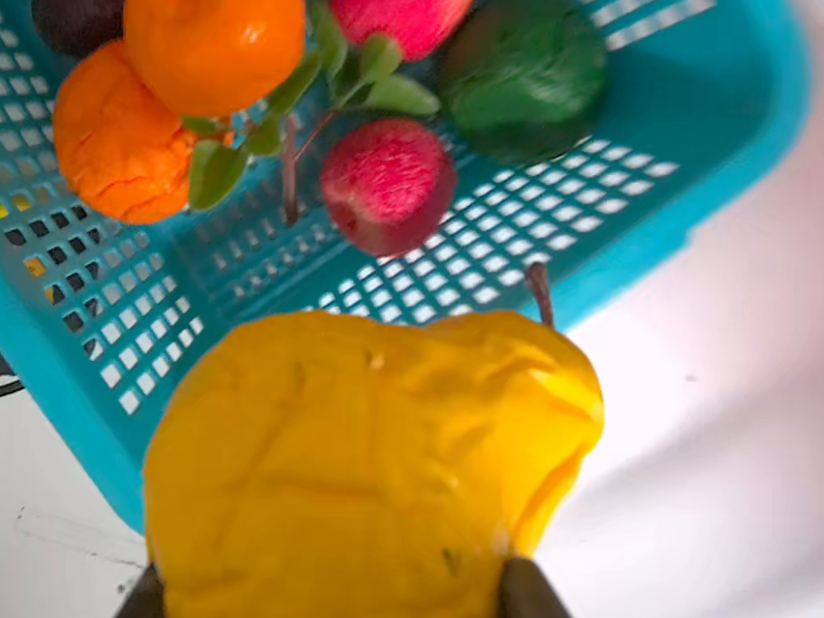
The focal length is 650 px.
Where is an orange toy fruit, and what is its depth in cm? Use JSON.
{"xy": [214, 17], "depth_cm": 19.9}
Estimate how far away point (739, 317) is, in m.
0.323
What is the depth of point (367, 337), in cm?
9.0
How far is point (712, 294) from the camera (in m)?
0.321
